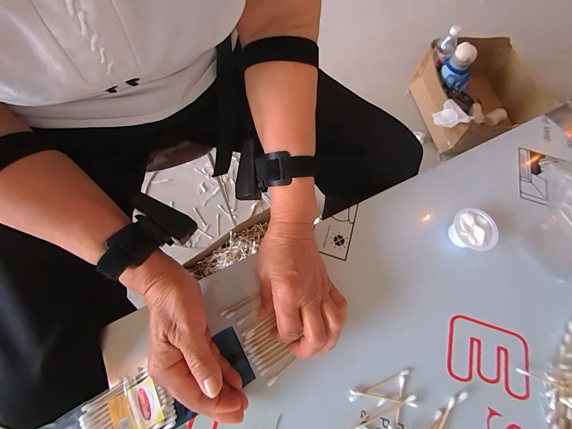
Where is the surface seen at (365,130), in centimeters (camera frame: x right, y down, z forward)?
(12.4, -13.1, 40.7)

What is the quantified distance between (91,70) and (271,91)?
146 mm

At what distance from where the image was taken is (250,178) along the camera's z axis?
0.305 m

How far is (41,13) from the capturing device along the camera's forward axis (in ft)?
0.437

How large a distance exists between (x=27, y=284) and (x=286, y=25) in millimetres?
342

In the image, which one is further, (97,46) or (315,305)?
(315,305)

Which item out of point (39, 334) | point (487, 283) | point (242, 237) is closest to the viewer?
point (39, 334)

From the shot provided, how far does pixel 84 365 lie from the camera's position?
0.876 feet

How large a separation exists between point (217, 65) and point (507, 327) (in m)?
0.452

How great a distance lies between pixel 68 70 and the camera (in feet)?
0.516

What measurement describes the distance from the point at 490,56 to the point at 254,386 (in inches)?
54.83

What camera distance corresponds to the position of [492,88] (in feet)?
3.381

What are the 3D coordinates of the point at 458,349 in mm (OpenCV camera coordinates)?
(199, 155, 301)

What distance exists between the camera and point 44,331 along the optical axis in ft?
0.801

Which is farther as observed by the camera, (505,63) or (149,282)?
(505,63)

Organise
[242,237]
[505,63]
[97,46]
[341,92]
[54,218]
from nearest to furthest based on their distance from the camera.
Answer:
[97,46] < [54,218] < [341,92] < [242,237] < [505,63]

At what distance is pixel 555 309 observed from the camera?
1.043ft

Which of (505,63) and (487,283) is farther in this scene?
(505,63)

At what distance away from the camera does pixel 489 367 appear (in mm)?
295

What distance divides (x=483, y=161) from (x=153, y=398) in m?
0.527

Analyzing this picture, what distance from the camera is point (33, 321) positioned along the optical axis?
0.793 ft

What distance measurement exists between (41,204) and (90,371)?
0.595 ft

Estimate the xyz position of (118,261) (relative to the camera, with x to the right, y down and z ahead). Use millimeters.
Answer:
(-147, 41, 230)
